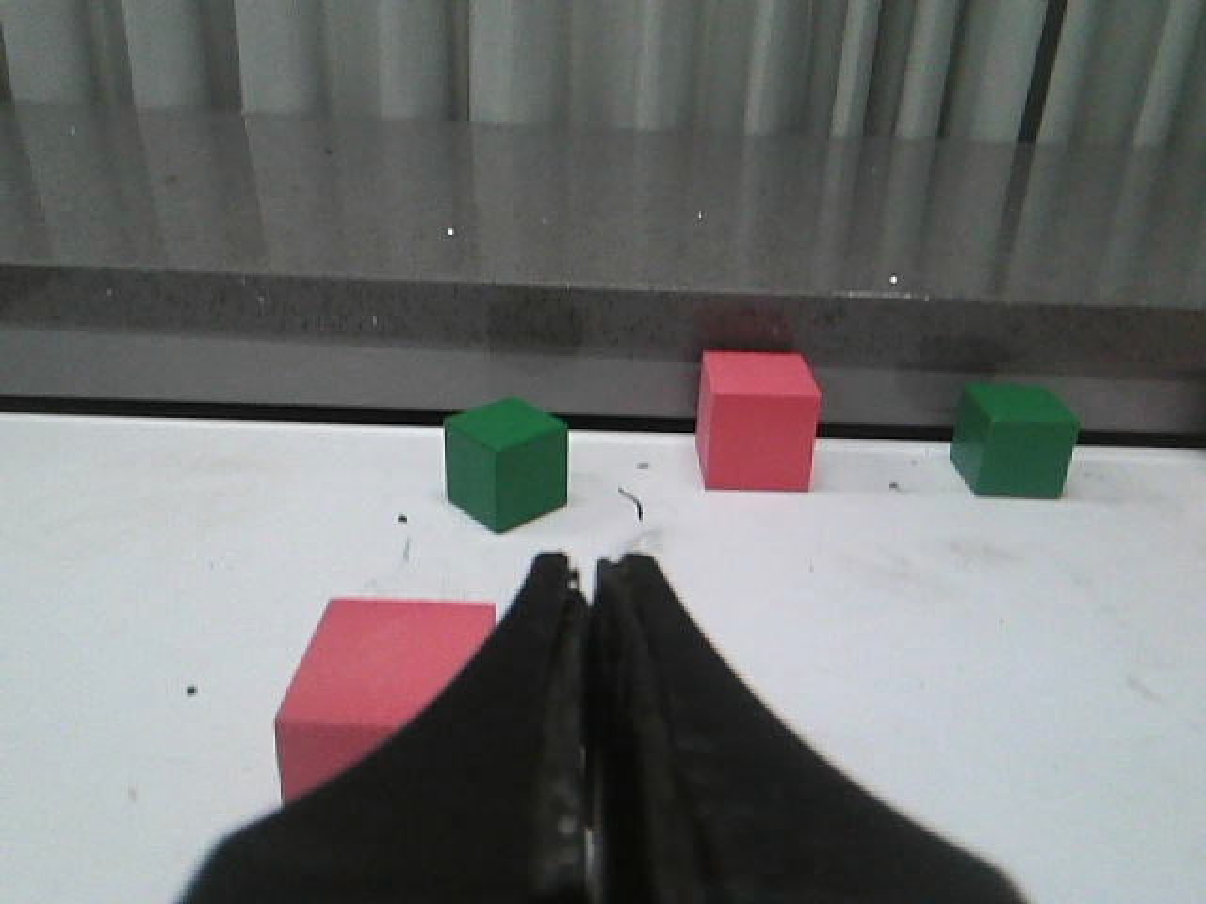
### If you walked around to the far side and faced the camera, would the green cube at pixel <504, 447> be on your right or left relative to the pink cube at pixel <760, 396>?
Right.

### Scanning the image right to left, which of the pink cube at pixel <760, 396> or the green cube at pixel <504, 447> would the arm reach last?
The green cube.

